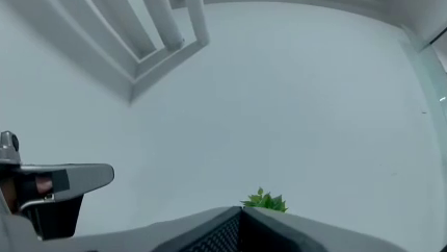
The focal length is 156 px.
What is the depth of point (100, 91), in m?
0.619
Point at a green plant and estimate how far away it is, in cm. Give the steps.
Pixel: (265, 200)
Edges: (249, 196), (285, 201)
Span in the image = sqrt((285 - 249)**2 + (201 - 196)**2) = 36 px
Real span ~ 15.8 cm
Distance = focal length * real span / span in the image = 156 * 15.8 / 36 = 68.5 cm
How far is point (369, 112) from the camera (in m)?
0.818
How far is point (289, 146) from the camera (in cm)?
77.3
